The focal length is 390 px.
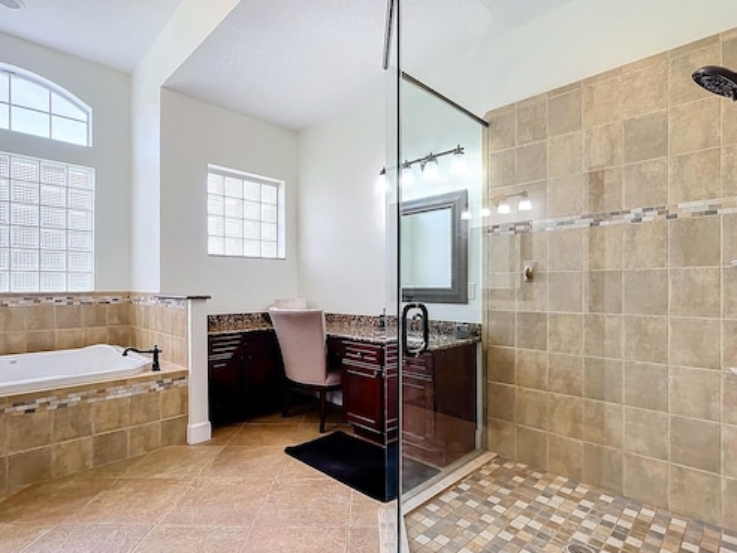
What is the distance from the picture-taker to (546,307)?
2.32m

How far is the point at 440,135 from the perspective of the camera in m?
2.60

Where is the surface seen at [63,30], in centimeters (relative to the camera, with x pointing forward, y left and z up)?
(308, 238, 191)

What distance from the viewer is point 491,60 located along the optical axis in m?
2.60

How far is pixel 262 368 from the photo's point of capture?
344cm

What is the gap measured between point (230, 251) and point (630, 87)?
3274 mm

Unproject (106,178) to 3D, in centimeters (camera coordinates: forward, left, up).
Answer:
(359, 241, 89)

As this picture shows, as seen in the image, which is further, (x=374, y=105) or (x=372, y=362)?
(x=374, y=105)

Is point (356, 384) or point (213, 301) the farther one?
point (213, 301)

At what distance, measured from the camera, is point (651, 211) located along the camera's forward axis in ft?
6.48

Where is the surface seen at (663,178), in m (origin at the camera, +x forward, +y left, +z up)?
(1.94, -1.44, 0.47)

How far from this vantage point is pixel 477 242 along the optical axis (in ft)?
8.56

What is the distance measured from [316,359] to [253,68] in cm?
228

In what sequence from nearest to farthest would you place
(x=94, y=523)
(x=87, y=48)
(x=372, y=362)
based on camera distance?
(x=94, y=523) < (x=372, y=362) < (x=87, y=48)

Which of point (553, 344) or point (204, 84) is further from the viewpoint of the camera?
point (204, 84)

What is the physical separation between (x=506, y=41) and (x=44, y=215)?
3842mm

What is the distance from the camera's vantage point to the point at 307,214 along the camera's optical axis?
13.4 feet

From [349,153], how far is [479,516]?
304cm

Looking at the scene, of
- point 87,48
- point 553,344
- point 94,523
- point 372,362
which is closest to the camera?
point 94,523

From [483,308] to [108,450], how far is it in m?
2.60

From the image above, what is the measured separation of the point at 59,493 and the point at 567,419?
2.85 meters

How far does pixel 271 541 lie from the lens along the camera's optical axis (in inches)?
66.8

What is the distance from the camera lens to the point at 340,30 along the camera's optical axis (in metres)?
2.61
